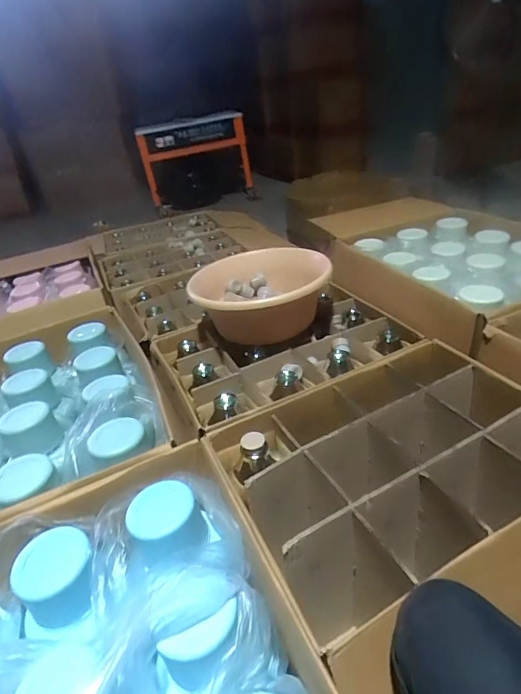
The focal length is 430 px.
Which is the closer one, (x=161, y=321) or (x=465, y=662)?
(x=465, y=662)

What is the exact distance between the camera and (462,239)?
1480 mm

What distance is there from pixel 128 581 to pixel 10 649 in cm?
15.2

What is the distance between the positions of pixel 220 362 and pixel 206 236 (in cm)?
109.8

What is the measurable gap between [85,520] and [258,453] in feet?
1.002

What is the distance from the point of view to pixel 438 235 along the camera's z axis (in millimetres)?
1542

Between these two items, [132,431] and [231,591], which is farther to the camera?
[132,431]

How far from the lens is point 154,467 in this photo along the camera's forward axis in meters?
0.709

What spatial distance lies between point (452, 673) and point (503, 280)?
0.993 meters

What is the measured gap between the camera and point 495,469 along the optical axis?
0.752m

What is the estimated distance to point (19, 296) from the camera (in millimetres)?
1548

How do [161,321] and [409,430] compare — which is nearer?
[409,430]

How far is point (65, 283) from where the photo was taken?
163.6 centimetres

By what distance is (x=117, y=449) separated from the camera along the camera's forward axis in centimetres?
76.9

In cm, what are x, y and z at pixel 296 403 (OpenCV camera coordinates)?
(7.6, 11.9, 92.1)

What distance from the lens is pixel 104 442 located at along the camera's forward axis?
0.781m

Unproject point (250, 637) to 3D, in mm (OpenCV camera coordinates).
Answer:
(-11, 331, 492)

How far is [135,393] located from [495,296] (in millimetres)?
891

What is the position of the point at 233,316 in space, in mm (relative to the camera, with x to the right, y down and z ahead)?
(-64, -72, 1016)

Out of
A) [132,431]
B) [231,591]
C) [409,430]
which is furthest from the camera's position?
[409,430]

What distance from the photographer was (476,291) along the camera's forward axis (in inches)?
43.41

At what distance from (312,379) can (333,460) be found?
24.8 cm

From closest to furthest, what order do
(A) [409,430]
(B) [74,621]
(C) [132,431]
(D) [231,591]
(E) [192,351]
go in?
(D) [231,591], (B) [74,621], (C) [132,431], (A) [409,430], (E) [192,351]
